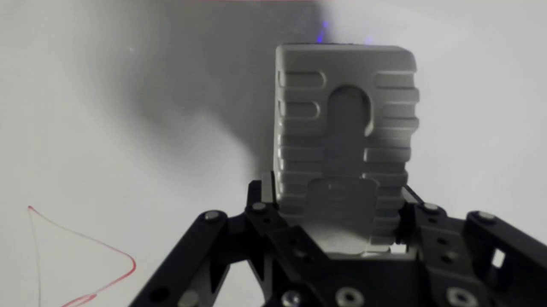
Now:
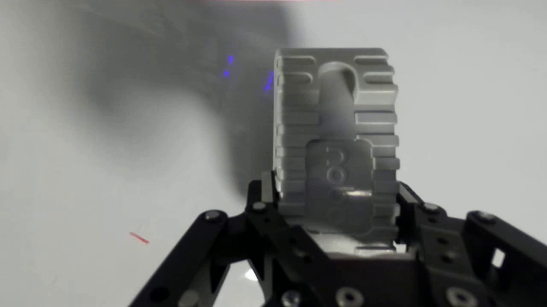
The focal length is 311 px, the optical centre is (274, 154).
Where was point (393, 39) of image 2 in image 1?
out of view
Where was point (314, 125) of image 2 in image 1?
moved
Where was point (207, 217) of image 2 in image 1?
on the gripper
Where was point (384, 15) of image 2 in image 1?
out of view
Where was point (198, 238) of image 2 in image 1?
on the gripper
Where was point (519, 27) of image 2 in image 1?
out of view
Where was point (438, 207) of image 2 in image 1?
on the gripper
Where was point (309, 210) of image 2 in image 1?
moved
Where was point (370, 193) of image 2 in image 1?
moved
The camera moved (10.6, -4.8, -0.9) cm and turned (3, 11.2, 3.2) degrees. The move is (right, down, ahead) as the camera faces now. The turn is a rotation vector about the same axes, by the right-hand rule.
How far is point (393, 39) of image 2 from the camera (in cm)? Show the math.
In image 1: out of view, so can't triangulate
Depth: about 28.1 cm
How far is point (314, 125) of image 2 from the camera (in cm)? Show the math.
In image 1: it moved, so can't triangulate
Depth: about 13.2 cm
